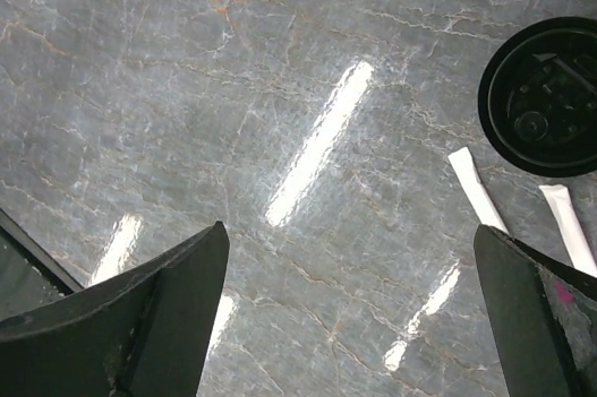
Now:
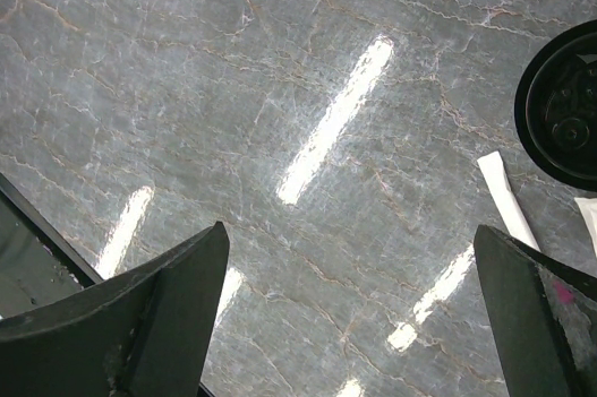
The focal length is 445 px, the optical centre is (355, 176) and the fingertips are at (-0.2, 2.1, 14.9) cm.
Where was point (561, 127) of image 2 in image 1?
[522, 120]
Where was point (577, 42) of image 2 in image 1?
[529, 42]
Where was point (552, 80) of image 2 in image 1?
[510, 78]
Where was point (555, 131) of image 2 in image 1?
[517, 125]
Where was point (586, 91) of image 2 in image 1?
[542, 86]
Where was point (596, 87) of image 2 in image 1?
[551, 82]
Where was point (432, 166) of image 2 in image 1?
[406, 165]
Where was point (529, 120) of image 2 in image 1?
[492, 116]
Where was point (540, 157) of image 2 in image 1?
[506, 150]
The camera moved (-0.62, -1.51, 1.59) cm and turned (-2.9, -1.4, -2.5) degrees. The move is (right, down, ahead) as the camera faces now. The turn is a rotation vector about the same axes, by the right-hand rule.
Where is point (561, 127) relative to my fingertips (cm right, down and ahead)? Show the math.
In image 1: (522, 120)
Lens distortion: small
With the camera's turn undone = (522, 120) rotated by (2.9, 1.4, 2.5) degrees = (539, 104)
Parallax in y = 104 - 127 = -23 px
Pixels from centre = 104 - 176 = -72 px
Depth = (focal length * move down - pixels from centre * move ahead) / parallax = (445 * (-1.51) - (-72) * 1.59) / (-23) = (-671.95 - (-114.48)) / (-23) = -557.47 / (-23) = 24.2 cm
Right of the camera = (x - centre x) * depth / focal length = (561 - 355) * 24.2 / 445 = 11.2 cm
Down from the camera = (y - centre y) * depth / focal length = (127 - 176) * 24.2 / 445 = -2.7 cm
Offset = (right, down, depth) - fingertips = (11.2, -2.7, 24.2) - (-0.2, 2.1, 14.9) = (11.4, -4.8, 9.3) cm
Between the fingers? no
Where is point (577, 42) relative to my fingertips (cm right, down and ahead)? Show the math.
In image 1: (529, 42)
Lens distortion: small
With the camera's turn undone = (529, 42) rotated by (2.9, 1.4, 2.5) degrees = (551, 24)
Parallax in x = 551 - 577 = -26 px
Pixels from centre = 551 - 355 = 196 px
Depth = (focal length * move right - pixels from centre * move ahead) / parallax = (445 * (-0.62) - 196 * 1.59) / (-26) = (-275.9 - 311.64) / (-26) = -587.54 / (-26) = 22.6 cm
Right of the camera ~ 11.4 cm
Down from the camera ~ -6.9 cm
Offset = (right, down, depth) - fingertips = (11.4, -6.9, 22.6) - (-0.2, 2.1, 14.9) = (11.6, -9.0, 7.7) cm
Between the fingers? no
